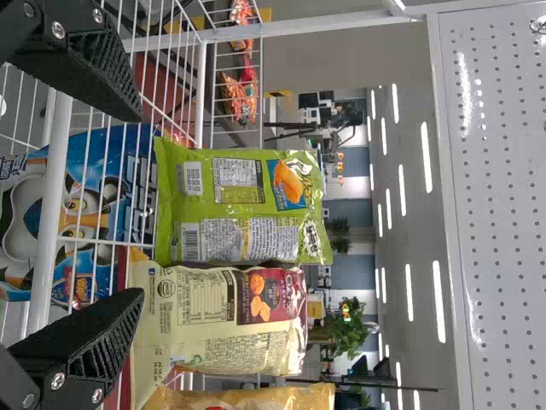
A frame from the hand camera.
> farther from camera: the spot at pixel (357, 119) than the pegboard at (502, 172)? Return a boolean.
true
> What's nearer the camera in this picture, the spot at pixel (254, 332) or the spot at pixel (490, 45)?
the spot at pixel (254, 332)
> Judging from the image, how far is the spot at pixel (357, 119) from the pegboard at (502, 172)?
My estimate is 76.8 inches.
> What distance is the spot at pixel (31, 161) from the camera at?
Approximately 17.2 inches.
